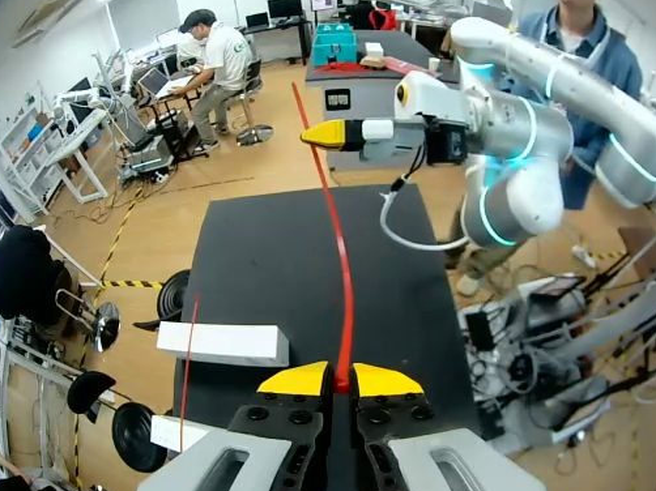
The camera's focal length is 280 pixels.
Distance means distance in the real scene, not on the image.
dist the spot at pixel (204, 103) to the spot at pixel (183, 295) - 1.64 m
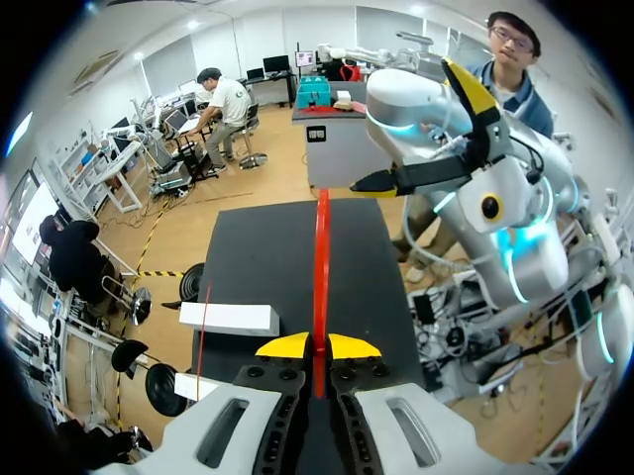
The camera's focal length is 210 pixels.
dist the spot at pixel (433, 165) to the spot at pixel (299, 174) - 2.16 m
